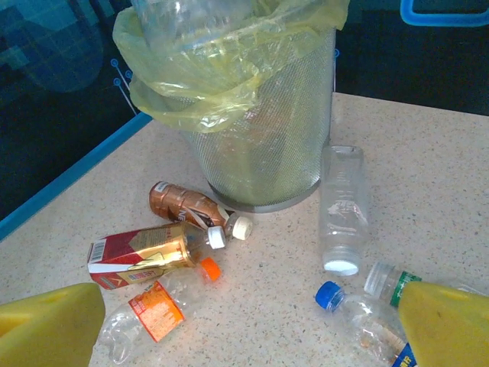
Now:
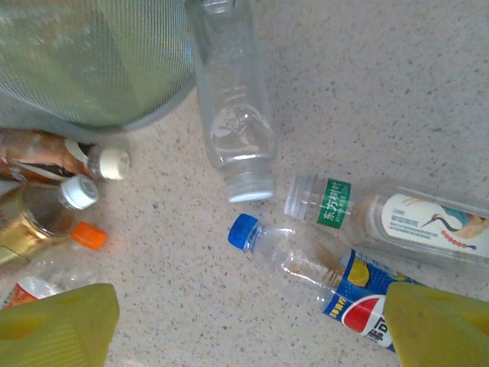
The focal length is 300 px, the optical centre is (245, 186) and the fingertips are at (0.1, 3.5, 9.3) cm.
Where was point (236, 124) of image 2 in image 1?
[343, 211]
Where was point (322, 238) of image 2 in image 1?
[391, 321]
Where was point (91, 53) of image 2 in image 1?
[269, 154]
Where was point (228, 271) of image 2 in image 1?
[306, 330]
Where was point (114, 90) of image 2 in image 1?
[266, 179]
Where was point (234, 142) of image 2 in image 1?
[340, 222]
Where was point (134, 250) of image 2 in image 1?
[235, 292]
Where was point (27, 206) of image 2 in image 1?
[186, 232]
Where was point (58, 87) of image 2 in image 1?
[240, 167]
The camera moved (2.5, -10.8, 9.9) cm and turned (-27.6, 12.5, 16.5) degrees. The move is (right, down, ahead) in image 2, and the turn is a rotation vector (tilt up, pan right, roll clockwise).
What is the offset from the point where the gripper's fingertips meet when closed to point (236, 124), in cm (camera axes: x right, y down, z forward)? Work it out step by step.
Match in image 1: (343, 211)
Lens distortion: small
With the camera's turn undone = (343, 211) rotated by (27.6, -12.5, -16.5) degrees = (261, 42)
Disparity in y = 42 - 124 = -82 px
Pixels from centre = 42 - 186 = -144 px
Depth = (focal length * move down - pixels from centre * move ahead) / disparity = (300 * (-10.8) - (-144) * 9.9) / (-82) = (-3240 - (-1425.6)) / (-82) = -1814.4 / (-82) = 22.1 cm
Right of the camera = (x - centre x) * depth / focal length = (236 - 245) * 22.1 / 300 = -0.7 cm
Down from the camera = (y - centre y) * depth / focal length = (124 - 186) * 22.1 / 300 = -4.6 cm
From the fingertips = (right, down, depth) - fingertips = (-0.7, -4.6, 22.1) - (0.1, 3.5, 9.3) = (-0.8, -8.1, 12.8) cm
Between the fingers? no
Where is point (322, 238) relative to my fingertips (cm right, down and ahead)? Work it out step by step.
Match in image 1: (391, 321)
Lens distortion: small
With the camera's turn undone = (391, 321) rotated by (27.6, -12.5, -16.5) degrees = (319, 134)
Disparity in y = 134 - 238 = -104 px
Pixels from centre = 134 - 186 = -52 px
Depth = (focal length * move down - pixels from centre * move ahead) / disparity = (300 * (-10.8) - (-52) * 9.9) / (-104) = (-3240 - (-514.8)) / (-104) = -2725.2 / (-104) = 26.2 cm
Right of the camera = (x - centre x) * depth / focal length = (322 - 245) * 26.2 / 300 = 6.7 cm
Down from the camera = (y - centre y) * depth / focal length = (238 - 186) * 26.2 / 300 = 4.5 cm
From the fingertips = (right, down, depth) - fingertips = (6.7, 4.5, 26.2) - (0.1, 3.5, 9.3) = (6.6, 1.0, 16.9) cm
Between the fingers? no
